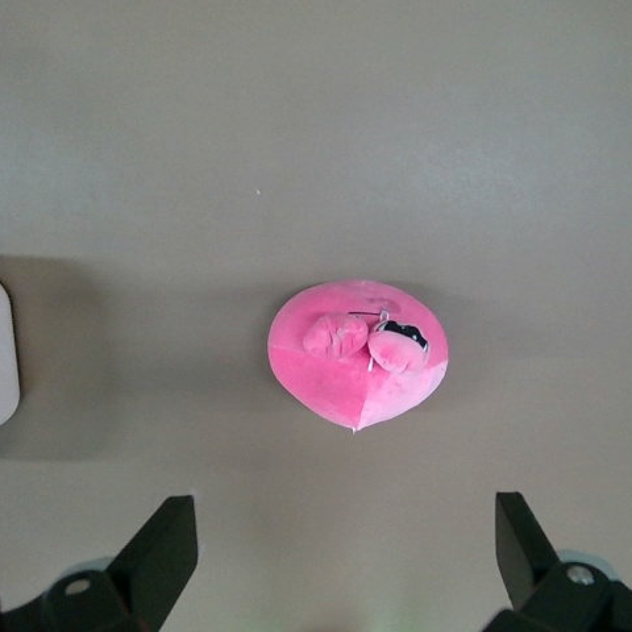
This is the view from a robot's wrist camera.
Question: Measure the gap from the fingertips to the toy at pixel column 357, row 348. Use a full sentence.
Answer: Distance from the claw tips to the toy at pixel column 357, row 348 is estimated at 299 millimeters.

